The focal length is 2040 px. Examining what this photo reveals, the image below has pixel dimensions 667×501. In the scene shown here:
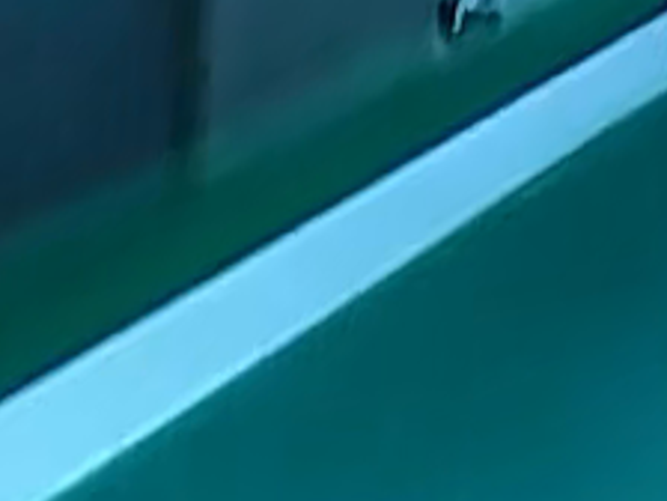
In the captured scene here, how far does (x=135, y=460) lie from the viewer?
2.161 ft

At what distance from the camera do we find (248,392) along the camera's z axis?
71.4cm

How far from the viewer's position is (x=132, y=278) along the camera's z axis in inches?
57.76

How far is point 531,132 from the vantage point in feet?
3.10
